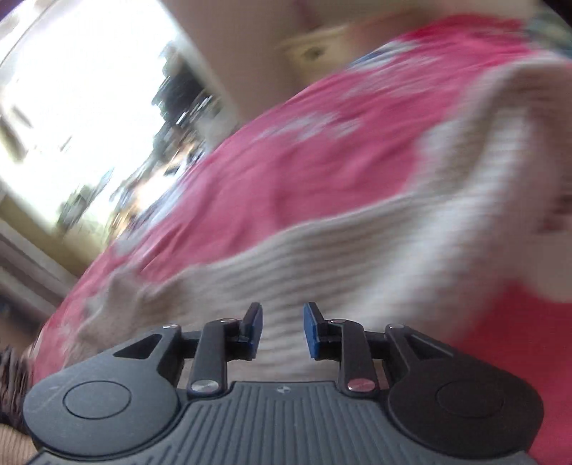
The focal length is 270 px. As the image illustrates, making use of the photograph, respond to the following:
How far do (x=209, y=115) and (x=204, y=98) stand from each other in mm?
158

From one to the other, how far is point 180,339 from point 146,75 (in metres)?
3.08

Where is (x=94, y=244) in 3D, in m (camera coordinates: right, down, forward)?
(-1.605, -0.023, 1.841)

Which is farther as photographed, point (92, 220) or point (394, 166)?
point (92, 220)

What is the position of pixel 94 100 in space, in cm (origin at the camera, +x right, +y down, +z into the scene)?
(-208.1, -159.5, 202.0)

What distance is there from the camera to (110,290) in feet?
1.05

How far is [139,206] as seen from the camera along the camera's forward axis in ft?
7.12

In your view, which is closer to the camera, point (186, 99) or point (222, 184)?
point (222, 184)

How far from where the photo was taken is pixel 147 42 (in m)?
1.89

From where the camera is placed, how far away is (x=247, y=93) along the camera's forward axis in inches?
48.97

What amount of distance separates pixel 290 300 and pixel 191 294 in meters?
0.12

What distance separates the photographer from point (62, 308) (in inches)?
19.80

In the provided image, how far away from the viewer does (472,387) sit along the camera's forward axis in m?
0.05

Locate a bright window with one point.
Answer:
(82, 107)

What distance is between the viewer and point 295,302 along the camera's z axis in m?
0.19

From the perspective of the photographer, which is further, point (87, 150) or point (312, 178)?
point (87, 150)

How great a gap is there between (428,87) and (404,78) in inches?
2.47

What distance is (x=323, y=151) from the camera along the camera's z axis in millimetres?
316
